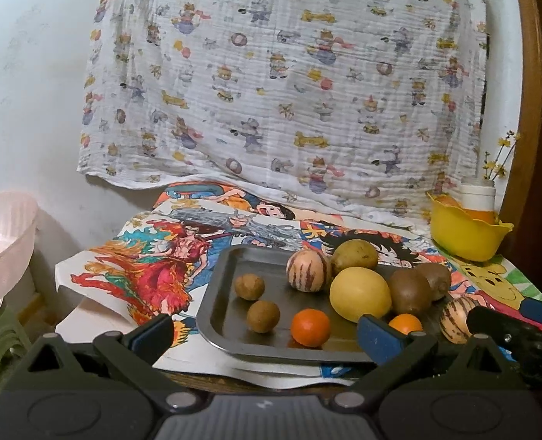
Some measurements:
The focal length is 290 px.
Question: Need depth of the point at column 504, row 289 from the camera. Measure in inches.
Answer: 15.7 inches

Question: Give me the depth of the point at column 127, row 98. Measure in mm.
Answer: 578 millimeters

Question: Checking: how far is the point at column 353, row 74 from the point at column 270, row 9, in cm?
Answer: 23.5 centimeters

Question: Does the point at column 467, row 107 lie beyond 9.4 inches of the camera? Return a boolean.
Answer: true

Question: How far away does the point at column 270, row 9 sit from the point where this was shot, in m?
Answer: 0.508 meters

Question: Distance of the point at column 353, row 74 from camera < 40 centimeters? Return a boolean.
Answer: false

